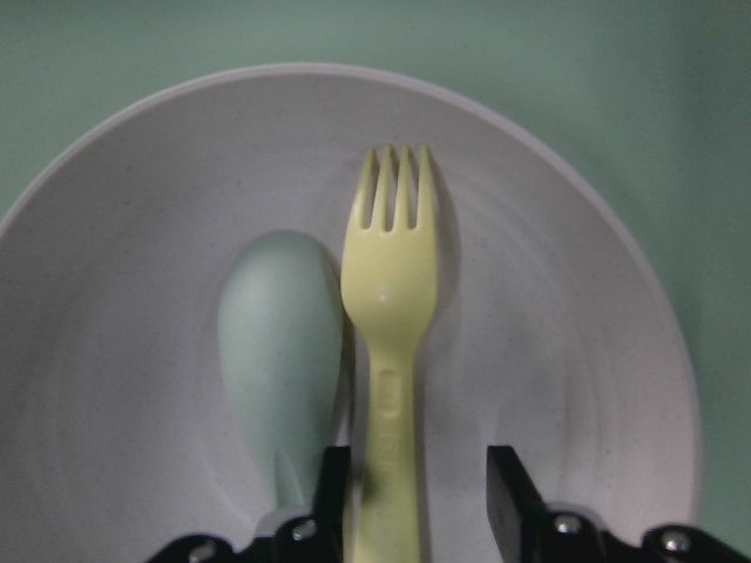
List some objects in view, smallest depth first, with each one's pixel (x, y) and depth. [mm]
- yellow plastic fork: [388, 282]; 142 mm
- light green spoon: [281, 311]; 144 mm
- white bowl: [553, 337]; 152 mm

